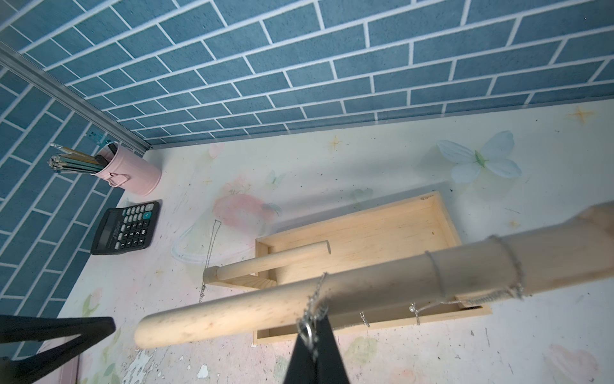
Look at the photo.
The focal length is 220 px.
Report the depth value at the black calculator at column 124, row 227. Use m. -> roughly 0.547 m
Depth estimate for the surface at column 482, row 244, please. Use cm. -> roughly 9.3 cm
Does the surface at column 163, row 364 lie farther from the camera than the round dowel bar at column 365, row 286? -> yes
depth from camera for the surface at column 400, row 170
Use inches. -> roughly 15.3 in
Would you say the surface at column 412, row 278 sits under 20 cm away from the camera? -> yes
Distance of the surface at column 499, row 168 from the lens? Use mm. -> roughly 334 mm
